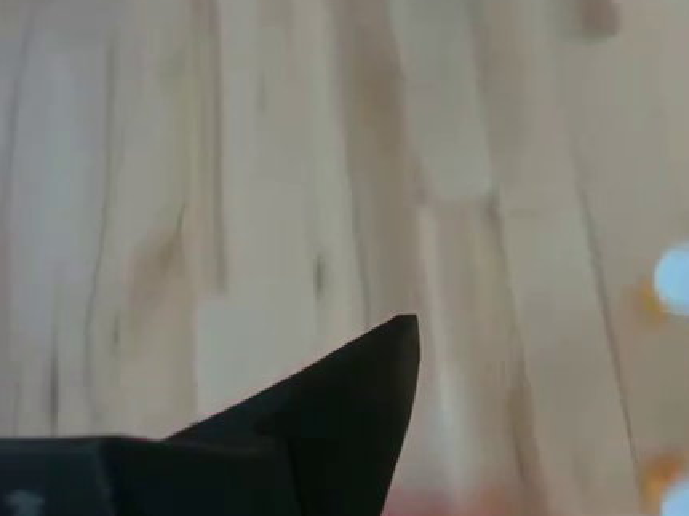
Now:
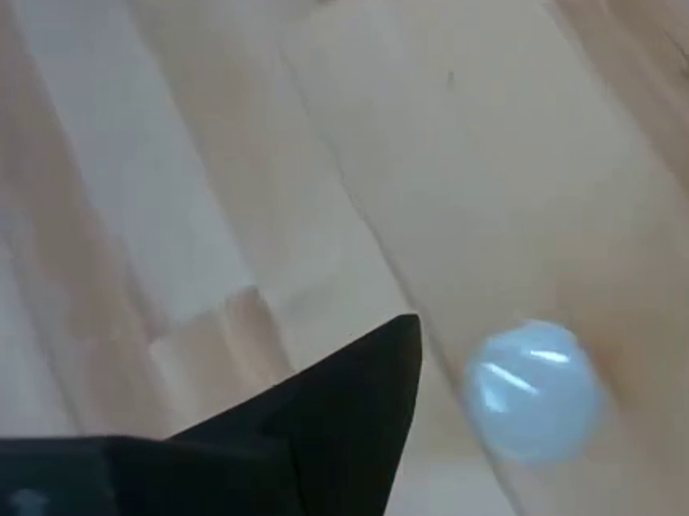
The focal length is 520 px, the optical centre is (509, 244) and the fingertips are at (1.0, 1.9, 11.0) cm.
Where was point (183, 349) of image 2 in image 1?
[439, 219]
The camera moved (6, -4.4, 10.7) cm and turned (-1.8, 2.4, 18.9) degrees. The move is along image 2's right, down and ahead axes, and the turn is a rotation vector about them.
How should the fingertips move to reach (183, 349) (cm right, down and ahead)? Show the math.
Same point in image 1: (439, 219)
Lens distortion: small
Without the rotation = (439, 219) rotated by (1.8, -2.4, -18.9) degrees = (410, 230)
Parallax in x = 410 - 183 = 227 px
Pixels from centre = 410 - 509 = -99 px
Depth = (focal length * move right - pixels from centre * move ahead) / parallax = (520 * 6 - (-99) * 10.7) / 227 = (3120 - (-1059.3)) / 227 = 4179.3 / 227 = 18.4 cm
Right of the camera ~ -11.7 cm
Down from the camera ~ 3.7 cm
From the fingertips = (right, down, depth) - fingertips = (-11.7, 3.7, 18.4) - (1.0, 1.9, 11.0) = (-12.7, 1.8, 7.4) cm
Would the fingertips close on that exact spot? no
